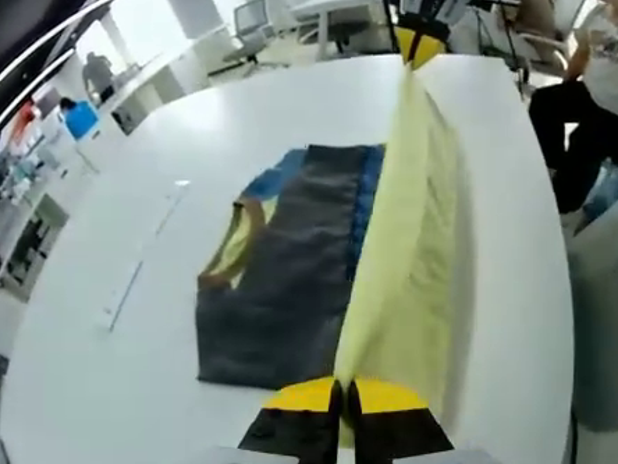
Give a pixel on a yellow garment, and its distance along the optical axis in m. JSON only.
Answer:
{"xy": [405, 252], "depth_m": 0.157}

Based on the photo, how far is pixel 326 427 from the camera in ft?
0.235

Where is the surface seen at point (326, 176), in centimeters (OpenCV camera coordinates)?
(2.2, -7.4, 38.9)

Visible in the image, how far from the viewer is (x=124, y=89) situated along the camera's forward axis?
2490 mm

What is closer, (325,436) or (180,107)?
(325,436)

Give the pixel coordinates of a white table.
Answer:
[92, 427]

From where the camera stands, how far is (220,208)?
43.0cm

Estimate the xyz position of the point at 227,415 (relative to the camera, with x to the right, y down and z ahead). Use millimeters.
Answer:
(-85, 176, 241)

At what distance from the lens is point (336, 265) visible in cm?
30.2

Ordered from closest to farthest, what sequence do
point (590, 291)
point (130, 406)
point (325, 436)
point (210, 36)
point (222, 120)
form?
point (325, 436) → point (590, 291) → point (130, 406) → point (222, 120) → point (210, 36)

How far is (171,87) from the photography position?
2.533 metres

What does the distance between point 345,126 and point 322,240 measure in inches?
8.91

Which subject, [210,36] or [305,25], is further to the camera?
[210,36]

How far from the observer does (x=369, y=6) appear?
202.6 centimetres

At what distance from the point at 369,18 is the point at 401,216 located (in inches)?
109.37

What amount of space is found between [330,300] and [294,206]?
14.1 cm

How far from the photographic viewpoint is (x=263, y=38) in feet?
8.782

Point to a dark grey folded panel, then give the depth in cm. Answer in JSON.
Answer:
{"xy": [280, 268], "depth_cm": 32.2}

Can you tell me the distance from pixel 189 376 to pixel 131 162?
2.297ft

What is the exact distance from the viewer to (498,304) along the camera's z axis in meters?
0.219
